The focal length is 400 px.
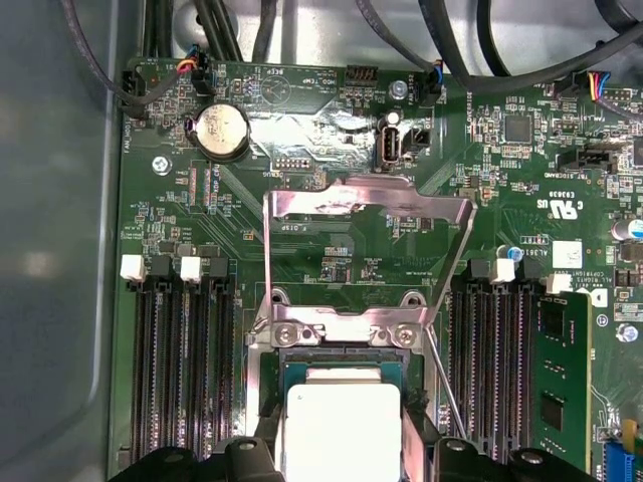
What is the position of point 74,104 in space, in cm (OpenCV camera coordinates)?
(-8.0, -4.6, 12.8)

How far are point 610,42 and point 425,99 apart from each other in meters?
0.08

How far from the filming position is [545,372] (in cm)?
15.2

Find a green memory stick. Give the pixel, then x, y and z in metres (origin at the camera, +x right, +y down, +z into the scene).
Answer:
[563,373], at (0.088, 0.046, 0.143)

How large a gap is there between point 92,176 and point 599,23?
0.23 metres

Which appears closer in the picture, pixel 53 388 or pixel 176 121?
pixel 53 388

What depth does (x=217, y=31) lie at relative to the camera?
17.1 centimetres

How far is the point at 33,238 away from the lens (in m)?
0.11

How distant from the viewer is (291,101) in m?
0.16

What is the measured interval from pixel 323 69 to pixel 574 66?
0.10m

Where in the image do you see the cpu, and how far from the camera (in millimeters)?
[342, 433], 143 millimeters

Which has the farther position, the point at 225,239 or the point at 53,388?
the point at 225,239

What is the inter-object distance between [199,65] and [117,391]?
0.417ft

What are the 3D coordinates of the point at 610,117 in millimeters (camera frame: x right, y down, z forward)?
(126, -56, 171)

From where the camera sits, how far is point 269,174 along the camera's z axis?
16.1cm

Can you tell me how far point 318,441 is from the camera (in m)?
0.14

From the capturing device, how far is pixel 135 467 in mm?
92

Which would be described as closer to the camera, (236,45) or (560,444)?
(560,444)

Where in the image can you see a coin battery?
(222, 132)

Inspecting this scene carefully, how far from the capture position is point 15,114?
101 mm
